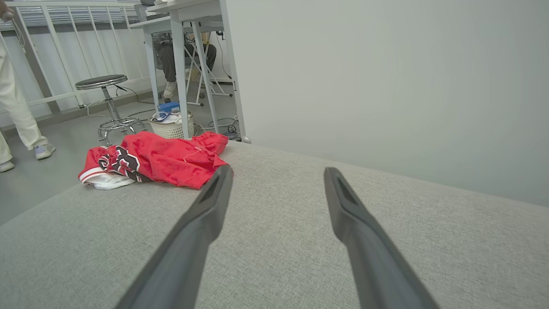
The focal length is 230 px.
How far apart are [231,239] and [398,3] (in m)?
0.55

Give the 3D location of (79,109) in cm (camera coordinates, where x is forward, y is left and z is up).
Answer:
(252.6, 224.3, 52.0)

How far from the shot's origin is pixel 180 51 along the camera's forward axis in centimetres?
113.8

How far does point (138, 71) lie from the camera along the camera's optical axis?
2.92m

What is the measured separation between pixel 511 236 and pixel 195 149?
1.529 feet

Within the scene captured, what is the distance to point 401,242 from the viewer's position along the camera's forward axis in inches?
10.07

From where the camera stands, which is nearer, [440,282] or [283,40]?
[440,282]

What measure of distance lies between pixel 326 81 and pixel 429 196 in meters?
0.40

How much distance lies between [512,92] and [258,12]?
619 millimetres

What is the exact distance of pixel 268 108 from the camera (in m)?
0.78

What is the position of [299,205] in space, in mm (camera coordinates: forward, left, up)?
(325, -35, -72)

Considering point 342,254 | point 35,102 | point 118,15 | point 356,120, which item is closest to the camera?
point 342,254

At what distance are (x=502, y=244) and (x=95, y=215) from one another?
543mm

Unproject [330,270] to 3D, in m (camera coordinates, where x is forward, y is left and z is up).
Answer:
(0.233, -0.056, -0.117)

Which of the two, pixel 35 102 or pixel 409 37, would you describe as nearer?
pixel 409 37

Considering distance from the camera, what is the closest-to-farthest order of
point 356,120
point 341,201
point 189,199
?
point 341,201
point 189,199
point 356,120

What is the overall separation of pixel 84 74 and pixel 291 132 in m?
2.90

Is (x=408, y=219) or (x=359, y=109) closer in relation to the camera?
(x=408, y=219)

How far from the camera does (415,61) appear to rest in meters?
0.49

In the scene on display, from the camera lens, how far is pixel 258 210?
32.0cm

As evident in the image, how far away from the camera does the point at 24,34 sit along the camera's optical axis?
198.7cm

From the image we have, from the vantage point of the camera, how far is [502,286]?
20.2 cm

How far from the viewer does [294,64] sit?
2.143 feet
